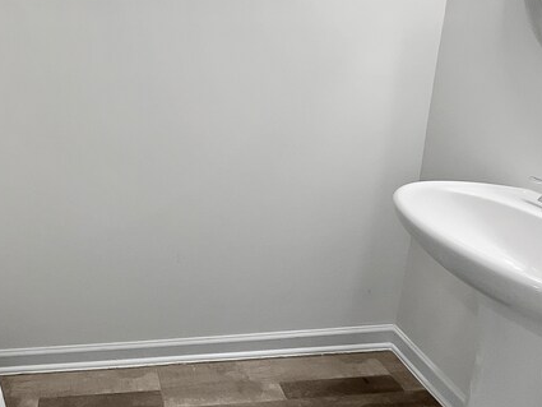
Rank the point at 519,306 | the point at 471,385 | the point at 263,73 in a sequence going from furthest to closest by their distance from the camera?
1. the point at 263,73
2. the point at 471,385
3. the point at 519,306

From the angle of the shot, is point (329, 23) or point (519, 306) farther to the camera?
point (329, 23)

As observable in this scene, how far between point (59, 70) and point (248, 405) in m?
1.19

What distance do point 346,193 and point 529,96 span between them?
68 cm

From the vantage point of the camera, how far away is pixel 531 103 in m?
1.77

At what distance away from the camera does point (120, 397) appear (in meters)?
2.04

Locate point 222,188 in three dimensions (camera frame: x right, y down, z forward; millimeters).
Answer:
(-161, -51, 2101)

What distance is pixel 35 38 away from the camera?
1.80 meters

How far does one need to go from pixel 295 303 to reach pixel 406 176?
0.59 metres

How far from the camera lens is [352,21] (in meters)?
2.03

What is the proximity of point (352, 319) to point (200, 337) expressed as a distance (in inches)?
22.4

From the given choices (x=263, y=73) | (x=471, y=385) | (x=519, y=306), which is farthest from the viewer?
(x=263, y=73)

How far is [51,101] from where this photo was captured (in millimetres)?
1869

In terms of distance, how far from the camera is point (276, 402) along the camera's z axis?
6.84 ft

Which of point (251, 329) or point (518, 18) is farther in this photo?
point (251, 329)

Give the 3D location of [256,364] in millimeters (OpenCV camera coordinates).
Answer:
(-51, 570, 2285)

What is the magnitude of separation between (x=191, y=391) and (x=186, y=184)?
2.23 feet

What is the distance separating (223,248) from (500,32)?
1.08 m

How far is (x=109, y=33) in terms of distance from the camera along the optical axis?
1850mm

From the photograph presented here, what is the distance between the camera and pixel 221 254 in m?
2.18

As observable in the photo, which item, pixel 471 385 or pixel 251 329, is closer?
pixel 471 385

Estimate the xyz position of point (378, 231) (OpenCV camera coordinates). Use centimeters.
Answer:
(38, 10, 231)

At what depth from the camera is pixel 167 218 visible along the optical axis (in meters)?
2.09
